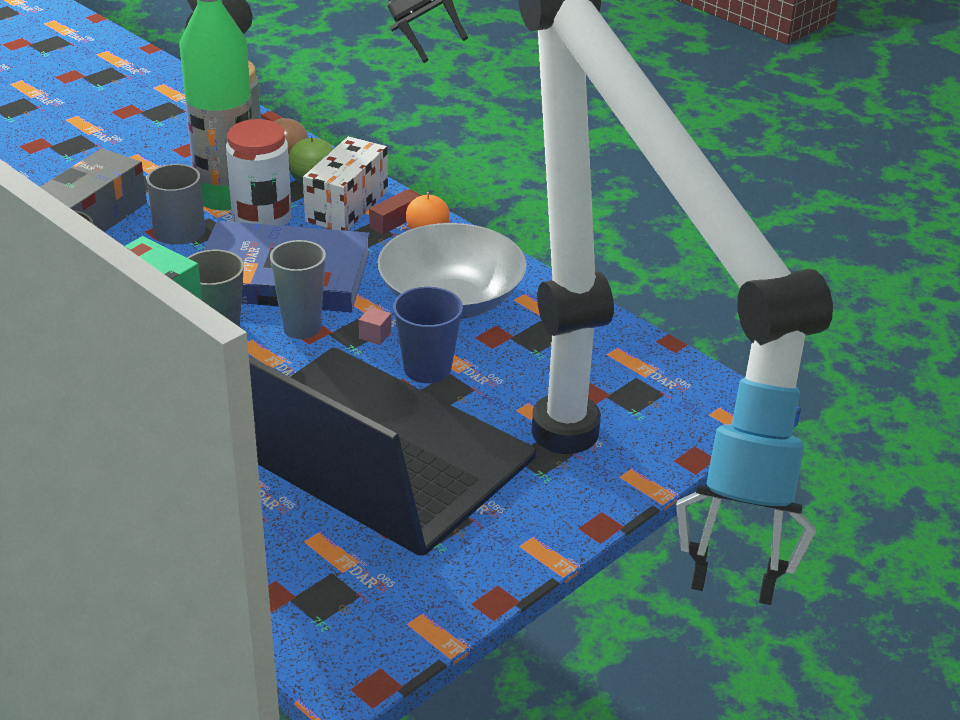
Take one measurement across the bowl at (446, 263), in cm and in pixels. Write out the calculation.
Physical size: about 17.7 cm
Edge pixels: (387, 243), (516, 287)
Size in pixels = sqrt((516 - 387)^2 + (287 - 243)^2) = 136 px
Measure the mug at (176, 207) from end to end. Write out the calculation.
Physical size: about 11.0 cm
Edge pixels: (172, 164), (180, 243)
Size in pixels = sqrt((180 - 172)^2 + (243 - 164)^2) = 79 px
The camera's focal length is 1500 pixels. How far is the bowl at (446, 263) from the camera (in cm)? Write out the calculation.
Depth = focal length * physical size / size in pixels = 1500 * 17.7 / 136 = 195.2 cm
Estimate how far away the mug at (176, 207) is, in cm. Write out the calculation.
Depth = focal length * physical size / size in pixels = 1500 * 11.0 / 79 = 208.9 cm
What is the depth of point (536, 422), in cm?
168.5
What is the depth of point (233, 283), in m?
1.799
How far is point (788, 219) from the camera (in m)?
3.507
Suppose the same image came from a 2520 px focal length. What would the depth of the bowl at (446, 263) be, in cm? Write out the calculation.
Depth = focal length * physical size / size in pixels = 2520 * 17.7 / 136 = 328.0 cm
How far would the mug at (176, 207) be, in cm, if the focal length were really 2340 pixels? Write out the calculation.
Depth = focal length * physical size / size in pixels = 2340 * 11.0 / 79 = 325.8 cm
